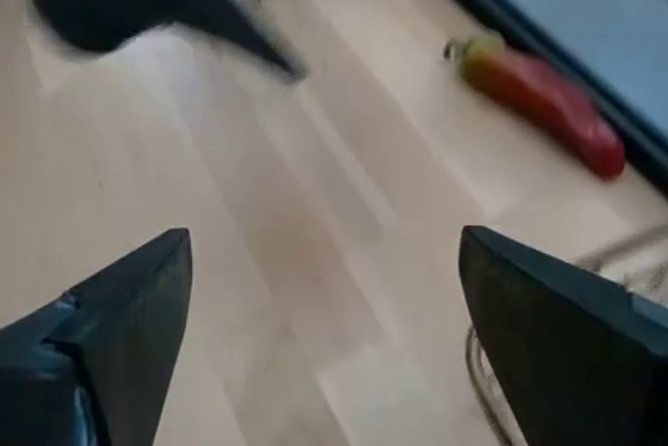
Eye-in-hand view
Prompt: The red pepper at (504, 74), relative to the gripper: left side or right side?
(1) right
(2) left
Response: (1) right

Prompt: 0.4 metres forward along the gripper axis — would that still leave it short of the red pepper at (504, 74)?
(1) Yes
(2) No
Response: (2) No

